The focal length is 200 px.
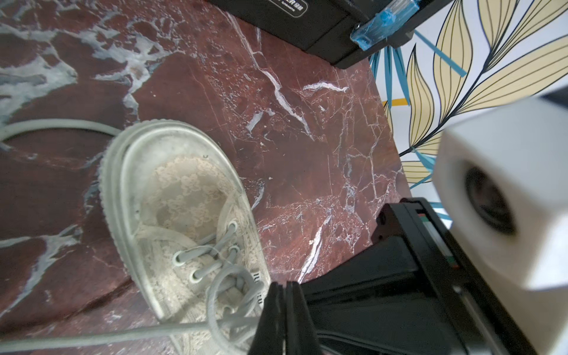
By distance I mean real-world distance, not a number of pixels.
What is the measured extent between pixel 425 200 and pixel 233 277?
0.13 m

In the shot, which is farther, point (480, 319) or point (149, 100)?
point (149, 100)

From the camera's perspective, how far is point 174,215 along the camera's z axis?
14.5cm

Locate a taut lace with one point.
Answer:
(122, 335)

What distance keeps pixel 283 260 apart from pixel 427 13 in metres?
0.34

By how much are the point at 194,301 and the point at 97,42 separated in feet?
0.65

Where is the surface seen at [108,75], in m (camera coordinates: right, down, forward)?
(-0.139, -0.075, 0.158)

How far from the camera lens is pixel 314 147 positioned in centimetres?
30.0

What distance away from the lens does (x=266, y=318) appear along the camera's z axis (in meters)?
0.07

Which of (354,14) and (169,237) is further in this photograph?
(354,14)

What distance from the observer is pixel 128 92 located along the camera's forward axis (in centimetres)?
16.4

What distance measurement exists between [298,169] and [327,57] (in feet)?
0.63

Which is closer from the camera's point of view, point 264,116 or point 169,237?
point 169,237

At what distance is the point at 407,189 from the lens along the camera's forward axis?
1.622 feet

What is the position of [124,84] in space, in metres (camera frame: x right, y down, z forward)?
(-0.130, -0.071, 0.164)

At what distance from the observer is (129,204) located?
0.388 ft

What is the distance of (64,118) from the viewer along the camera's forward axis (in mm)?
139

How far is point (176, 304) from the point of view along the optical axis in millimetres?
126
